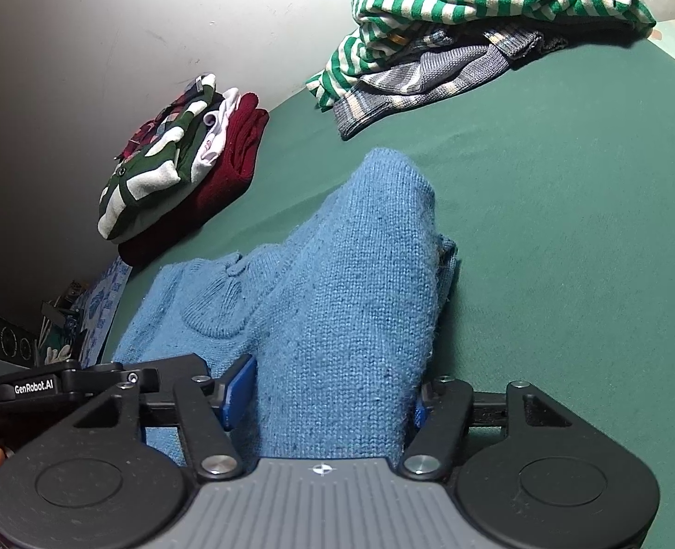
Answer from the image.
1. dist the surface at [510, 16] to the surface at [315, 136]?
About 243mm apart.
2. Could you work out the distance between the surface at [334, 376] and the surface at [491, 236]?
128mm or so.
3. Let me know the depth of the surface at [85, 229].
It's roughly 726mm from the lens.
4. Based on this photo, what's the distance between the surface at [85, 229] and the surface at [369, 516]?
My estimate is 967mm.
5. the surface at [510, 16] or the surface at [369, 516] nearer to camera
I'd say the surface at [369, 516].
